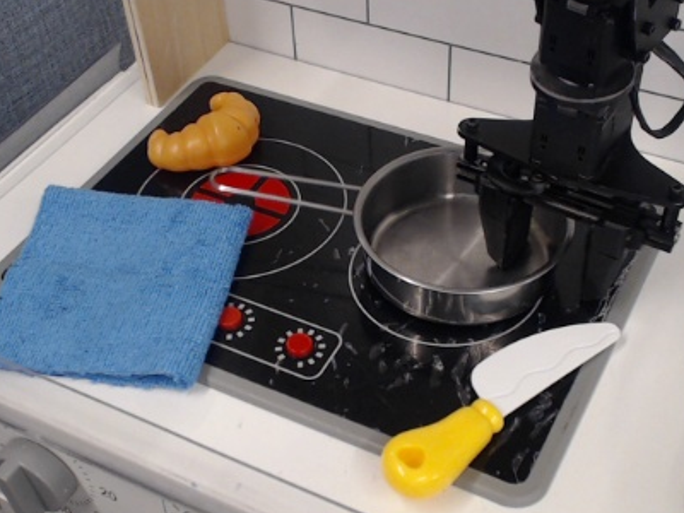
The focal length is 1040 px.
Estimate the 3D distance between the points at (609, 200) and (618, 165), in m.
0.02
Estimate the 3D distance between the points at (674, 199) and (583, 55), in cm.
7.4
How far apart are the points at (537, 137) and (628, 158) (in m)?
0.04
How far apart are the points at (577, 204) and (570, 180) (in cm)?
2.0
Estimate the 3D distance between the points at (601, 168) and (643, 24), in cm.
7.1
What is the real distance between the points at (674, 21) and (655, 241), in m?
0.09
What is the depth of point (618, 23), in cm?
37.2
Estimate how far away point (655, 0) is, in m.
0.37
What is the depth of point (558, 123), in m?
0.41
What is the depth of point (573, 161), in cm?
42.1
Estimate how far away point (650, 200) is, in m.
0.42
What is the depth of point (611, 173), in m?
0.43
